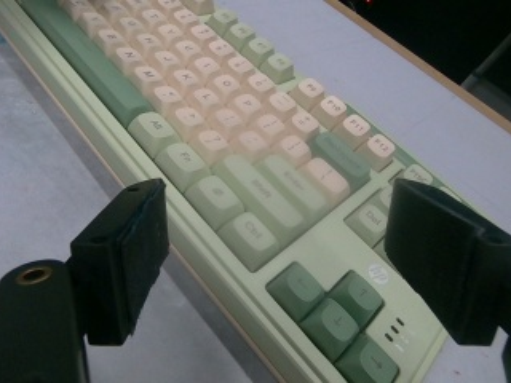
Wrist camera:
Of the Ctrl key @ (246, 235) and the green space bar @ (110, 85), the shallower in depth is the Ctrl key.
The Ctrl key @ (246, 235) is approximately 2.2 centimetres in width.
The green space bar @ (110, 85) and the Ctrl key @ (246, 235) are 10.5 centimetres apart.
The camera is separated from the keyboard @ (195, 107) by 18.9 centimetres.
